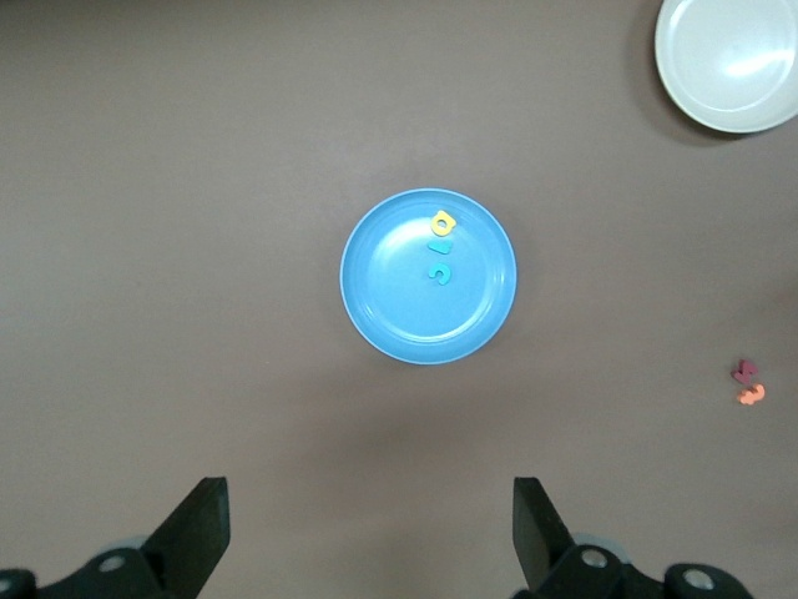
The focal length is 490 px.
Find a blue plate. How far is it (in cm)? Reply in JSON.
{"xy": [428, 273], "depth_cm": 55.9}
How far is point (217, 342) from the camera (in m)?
0.574
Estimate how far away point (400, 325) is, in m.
0.565
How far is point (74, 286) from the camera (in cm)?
56.5
